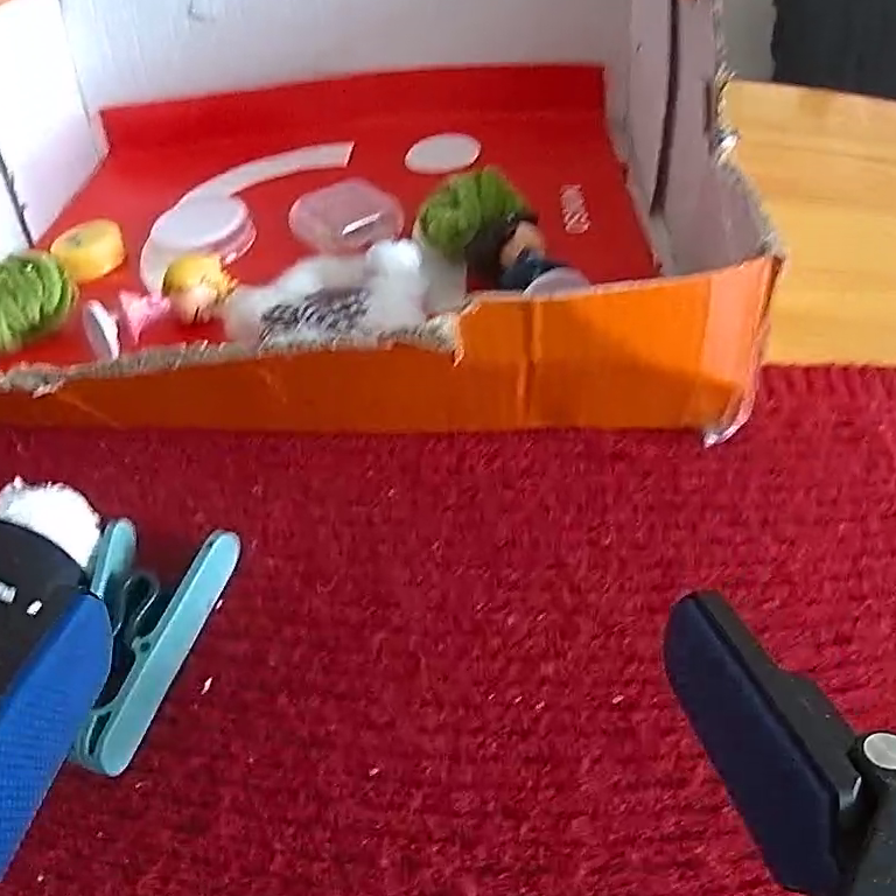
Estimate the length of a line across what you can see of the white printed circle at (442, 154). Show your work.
Real size ≈ 3.3 cm
Endpoints: (406, 154), (480, 154)
Size in the image = 480 - 406 = 74 px
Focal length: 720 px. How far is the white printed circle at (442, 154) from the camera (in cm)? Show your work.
Distance = focal length * real size / size in the image = 720 * 3.3 / 74 = 32.1 cm
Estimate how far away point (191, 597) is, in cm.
14.8
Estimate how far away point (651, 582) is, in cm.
14.8
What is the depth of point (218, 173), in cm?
31.8
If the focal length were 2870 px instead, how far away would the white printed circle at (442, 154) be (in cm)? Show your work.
Distance = focal length * real size / size in the image = 2870 * 3.3 / 74 = 128.0 cm
